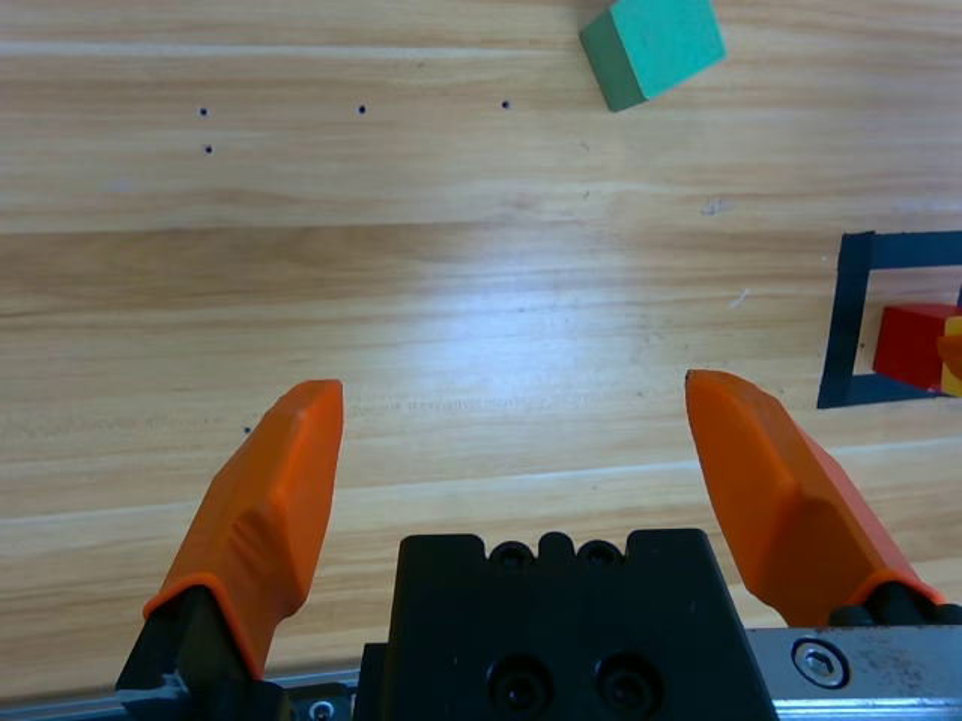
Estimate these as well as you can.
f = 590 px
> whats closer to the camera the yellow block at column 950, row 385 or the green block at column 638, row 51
The green block.
